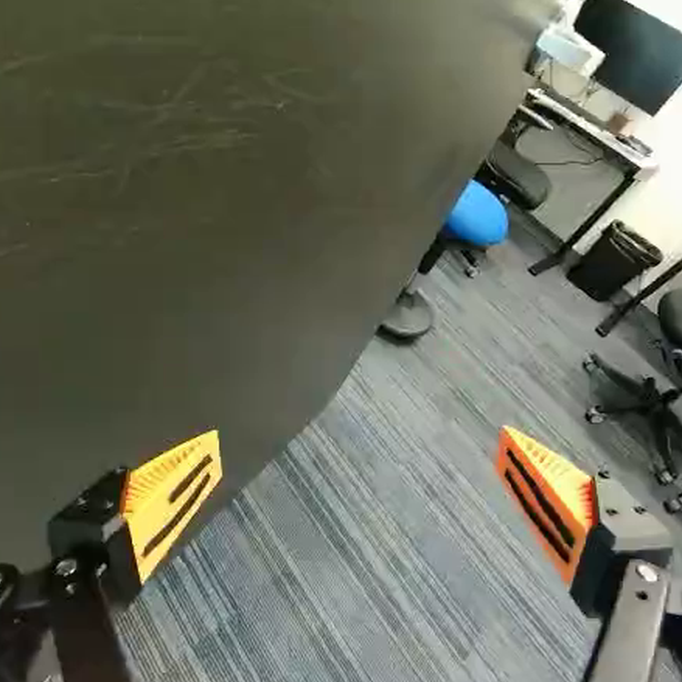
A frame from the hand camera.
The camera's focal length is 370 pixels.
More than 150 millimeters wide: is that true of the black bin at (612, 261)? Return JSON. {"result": true}
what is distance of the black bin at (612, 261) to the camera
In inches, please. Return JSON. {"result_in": 92.2}
